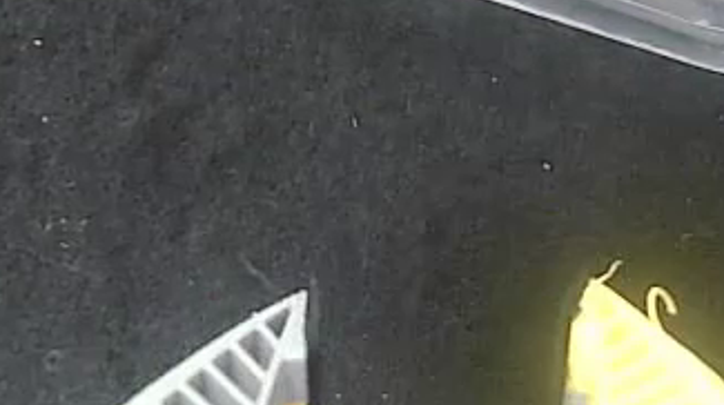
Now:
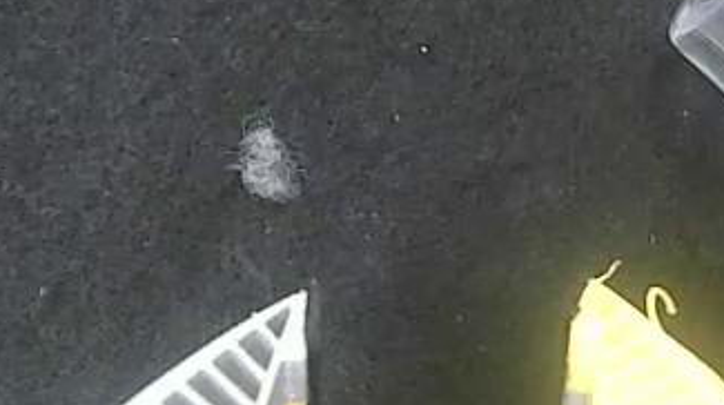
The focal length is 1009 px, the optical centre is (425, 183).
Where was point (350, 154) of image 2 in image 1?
[15, 175]
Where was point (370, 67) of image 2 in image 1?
[0, 86]
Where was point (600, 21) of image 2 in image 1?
out of view
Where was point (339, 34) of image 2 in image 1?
out of view
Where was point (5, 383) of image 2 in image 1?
out of view
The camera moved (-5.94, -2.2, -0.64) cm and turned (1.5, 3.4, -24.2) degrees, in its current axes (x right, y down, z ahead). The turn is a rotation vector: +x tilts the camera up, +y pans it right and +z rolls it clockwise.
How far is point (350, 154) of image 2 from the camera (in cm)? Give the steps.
Same point in image 1: (15, 175)
Lens distortion: small
Corrected for the turn = (15, 175) rotated by (-1.5, -3.4, 24.2) degrees = (-19, 17)
Disparity in x = -19 - 350 = -369 px
Pixels from centre = -19 - 425 = -444 px
Depth = (focal length * move right - pixels from centre * move ahead) / disparity = (1009 * (-5.94) - (-444) * (-0.64)) / (-369) = (-5993.46 - 284.16) / (-369) = -6277.62 / (-369) = 17.0 cm
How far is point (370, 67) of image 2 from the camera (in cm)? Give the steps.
Same point in image 1: (0, 86)
Lens distortion: small
Corrected for the turn = (0, 86) rotated by (-1.5, -3.4, 24.2) degrees = (6, -72)
Disparity in x = 6 - 370 = -364 px
Pixels from centre = 6 - 425 = -419 px
Depth = (focal length * move right - pixels from centre * move ahead) / disparity = (1009 * (-5.94) - (-419) * (-0.64)) / (-364) = (-5993.46 - 268.16) / (-364) = -6261.62 / (-364) = 17.2 cm
